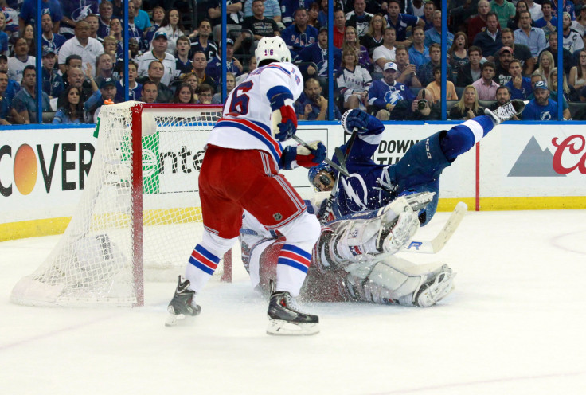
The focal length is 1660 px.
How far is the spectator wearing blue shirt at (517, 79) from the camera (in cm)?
1432.0
